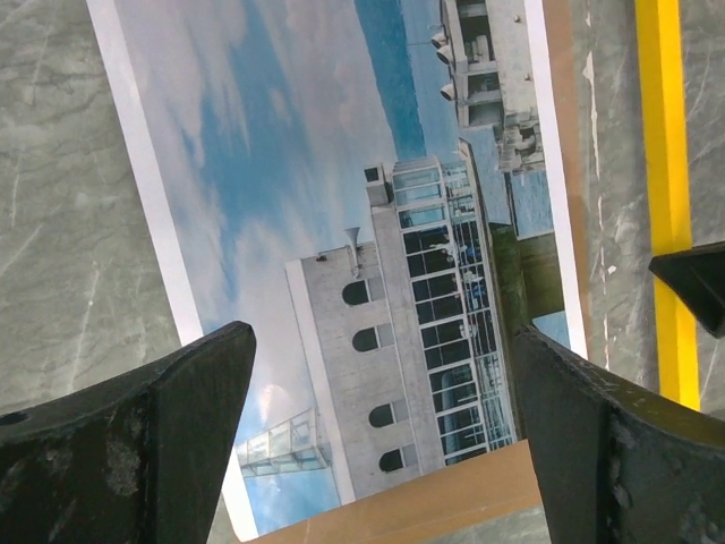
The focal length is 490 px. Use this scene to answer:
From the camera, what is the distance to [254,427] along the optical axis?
13.55 inches

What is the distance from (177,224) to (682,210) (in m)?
0.39

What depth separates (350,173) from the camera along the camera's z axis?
1.109 ft

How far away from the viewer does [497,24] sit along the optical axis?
347 millimetres

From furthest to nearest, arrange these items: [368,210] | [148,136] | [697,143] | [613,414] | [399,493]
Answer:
[697,143]
[399,493]
[368,210]
[148,136]
[613,414]

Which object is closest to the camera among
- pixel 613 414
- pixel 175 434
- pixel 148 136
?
pixel 613 414

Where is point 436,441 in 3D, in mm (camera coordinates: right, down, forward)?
(58, 132, 376)

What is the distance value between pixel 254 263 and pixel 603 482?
279 millimetres

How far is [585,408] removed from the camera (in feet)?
0.29

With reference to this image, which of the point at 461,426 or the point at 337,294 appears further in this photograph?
the point at 461,426

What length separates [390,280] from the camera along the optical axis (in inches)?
13.89

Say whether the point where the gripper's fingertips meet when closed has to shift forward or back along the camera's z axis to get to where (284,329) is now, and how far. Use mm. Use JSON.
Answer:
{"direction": "forward", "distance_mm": 192}

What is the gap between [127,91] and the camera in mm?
305

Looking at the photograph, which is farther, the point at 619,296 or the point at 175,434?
the point at 619,296

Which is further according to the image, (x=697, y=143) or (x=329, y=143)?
(x=697, y=143)

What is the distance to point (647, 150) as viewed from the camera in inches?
15.34

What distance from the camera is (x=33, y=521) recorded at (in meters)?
0.07

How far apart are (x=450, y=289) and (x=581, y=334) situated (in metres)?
0.12

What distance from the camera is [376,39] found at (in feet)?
1.08

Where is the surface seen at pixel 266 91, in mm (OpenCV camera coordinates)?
(-61, -116, 321)

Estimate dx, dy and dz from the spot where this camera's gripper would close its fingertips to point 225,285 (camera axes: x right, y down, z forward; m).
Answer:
(-0.095, -0.010, 0.181)

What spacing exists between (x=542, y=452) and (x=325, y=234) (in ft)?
0.80

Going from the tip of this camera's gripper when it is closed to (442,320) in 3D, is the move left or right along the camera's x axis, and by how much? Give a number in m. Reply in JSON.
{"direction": "right", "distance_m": 0.055}

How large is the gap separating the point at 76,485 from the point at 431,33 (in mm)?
342

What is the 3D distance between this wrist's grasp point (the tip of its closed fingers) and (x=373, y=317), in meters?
0.20

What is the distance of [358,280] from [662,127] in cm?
27.5

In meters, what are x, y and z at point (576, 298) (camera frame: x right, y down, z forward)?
(0.175, 0.022, 0.387)
